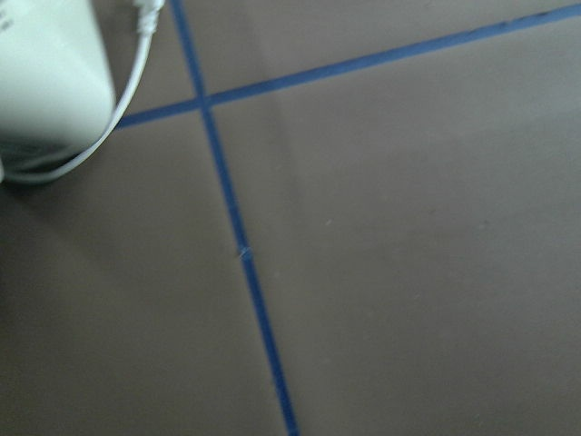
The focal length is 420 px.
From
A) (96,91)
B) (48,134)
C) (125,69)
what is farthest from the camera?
(125,69)

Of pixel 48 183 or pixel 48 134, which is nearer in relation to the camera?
pixel 48 134

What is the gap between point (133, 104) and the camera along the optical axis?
1.180 ft

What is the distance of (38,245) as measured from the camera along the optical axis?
0.37 metres

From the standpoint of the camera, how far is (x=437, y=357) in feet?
1.20

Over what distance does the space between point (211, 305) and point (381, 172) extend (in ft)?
0.61

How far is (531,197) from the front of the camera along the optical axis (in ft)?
1.18

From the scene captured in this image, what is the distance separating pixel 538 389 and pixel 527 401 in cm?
1.4

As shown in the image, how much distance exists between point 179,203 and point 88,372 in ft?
0.56

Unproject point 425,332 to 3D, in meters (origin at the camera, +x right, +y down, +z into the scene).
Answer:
(0.116, 0.097, 0.365)

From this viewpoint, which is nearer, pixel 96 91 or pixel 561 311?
pixel 96 91

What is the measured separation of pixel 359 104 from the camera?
35.8 centimetres

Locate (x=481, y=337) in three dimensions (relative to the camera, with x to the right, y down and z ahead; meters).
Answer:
(0.165, 0.101, 0.364)

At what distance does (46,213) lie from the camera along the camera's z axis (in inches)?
14.36

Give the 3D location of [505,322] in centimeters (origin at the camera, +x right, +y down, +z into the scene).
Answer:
(18.5, 8.8, 36.4)

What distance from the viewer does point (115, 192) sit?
14.30 inches

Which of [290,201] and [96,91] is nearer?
[96,91]

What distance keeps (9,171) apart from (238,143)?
0.20 m

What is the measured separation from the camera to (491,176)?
1.177 ft

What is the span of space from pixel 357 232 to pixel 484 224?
0.356 feet

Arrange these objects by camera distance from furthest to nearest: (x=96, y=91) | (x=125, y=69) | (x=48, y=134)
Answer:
(x=125, y=69)
(x=96, y=91)
(x=48, y=134)

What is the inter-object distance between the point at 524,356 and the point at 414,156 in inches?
7.78

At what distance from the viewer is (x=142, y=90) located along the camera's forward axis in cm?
35.9
